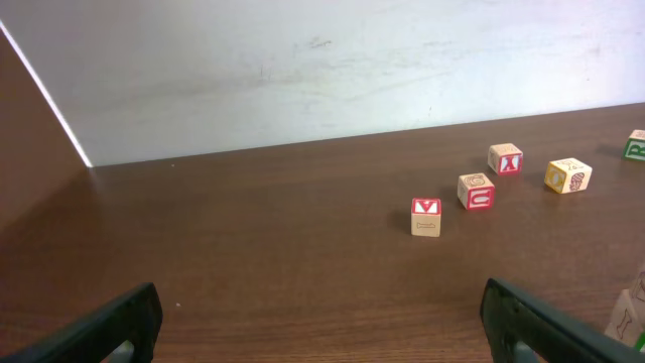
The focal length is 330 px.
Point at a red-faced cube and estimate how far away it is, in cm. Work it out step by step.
Location: (426, 216)
Edge pixels: (426, 199), (426, 236)
Apparent size = 236 - 199 = 37 px
True size ~ 4.1 cm
Distance = focal length * true size / apparent size = 330 * 4.1 / 37 = 36.6 cm
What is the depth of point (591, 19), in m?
0.52
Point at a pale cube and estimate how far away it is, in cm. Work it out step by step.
Location: (505, 159)
Edge pixels: (504, 143), (504, 173)
Apparent size = 173 - 143 = 30 px
True size ~ 4.2 cm
Distance = focal length * true size / apparent size = 330 * 4.2 / 30 = 46.2 cm
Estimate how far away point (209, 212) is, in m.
0.47
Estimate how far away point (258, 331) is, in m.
0.29
